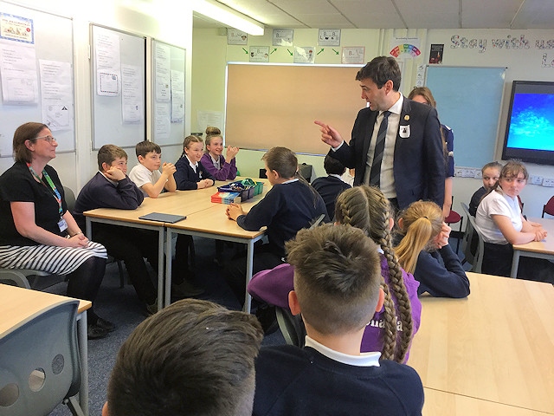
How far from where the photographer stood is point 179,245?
3902 mm

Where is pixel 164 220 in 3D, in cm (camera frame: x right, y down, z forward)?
(-73, 8, 313)

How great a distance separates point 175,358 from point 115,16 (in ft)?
13.8

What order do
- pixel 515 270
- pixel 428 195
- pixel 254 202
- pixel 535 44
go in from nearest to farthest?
pixel 428 195 < pixel 515 270 < pixel 254 202 < pixel 535 44

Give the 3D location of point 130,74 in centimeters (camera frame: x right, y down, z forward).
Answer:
(-133, -121, 440)

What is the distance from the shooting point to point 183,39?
5309mm

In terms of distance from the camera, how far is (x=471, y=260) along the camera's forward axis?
370 centimetres

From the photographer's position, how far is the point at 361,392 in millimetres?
935

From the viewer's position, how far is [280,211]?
3047 mm

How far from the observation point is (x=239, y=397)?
58 cm

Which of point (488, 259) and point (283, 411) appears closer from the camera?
point (283, 411)

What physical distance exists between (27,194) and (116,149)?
84 cm

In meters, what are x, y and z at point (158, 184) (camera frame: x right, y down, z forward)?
(-0.95, -0.19, 3.92)

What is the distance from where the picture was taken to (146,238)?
3.52m

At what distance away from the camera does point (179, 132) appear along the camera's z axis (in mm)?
5414

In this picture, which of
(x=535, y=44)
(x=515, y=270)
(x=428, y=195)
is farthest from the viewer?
(x=535, y=44)

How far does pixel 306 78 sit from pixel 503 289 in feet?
15.4

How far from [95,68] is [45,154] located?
140 centimetres

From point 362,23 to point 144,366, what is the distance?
5.78m

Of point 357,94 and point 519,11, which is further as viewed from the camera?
point 357,94

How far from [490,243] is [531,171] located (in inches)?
110

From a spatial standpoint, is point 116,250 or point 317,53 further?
point 317,53

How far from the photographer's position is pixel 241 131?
6.80 m
